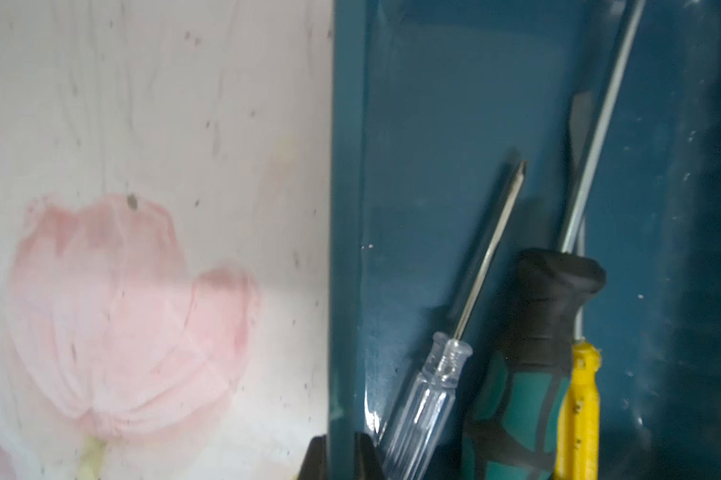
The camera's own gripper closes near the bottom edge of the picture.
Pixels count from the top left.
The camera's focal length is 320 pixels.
L/R offset from the fingertips to the screwdriver at 512,415: Right 0.06m
